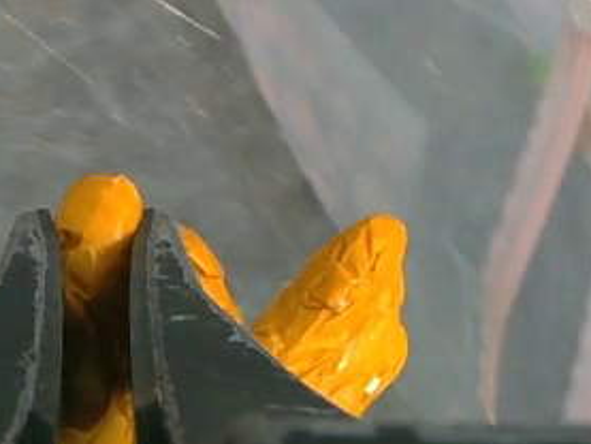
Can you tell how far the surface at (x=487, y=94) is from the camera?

It's about 72.9 centimeters away.

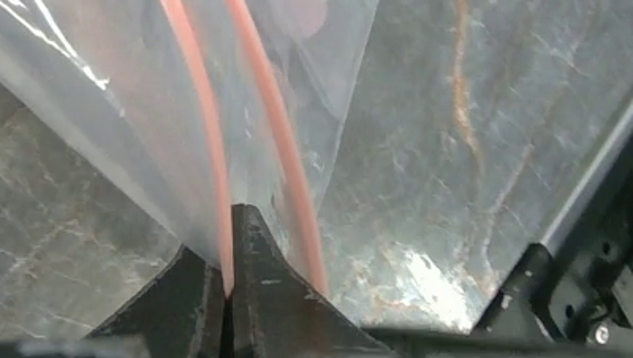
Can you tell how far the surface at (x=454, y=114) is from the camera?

It's about 30.0 centimeters away.

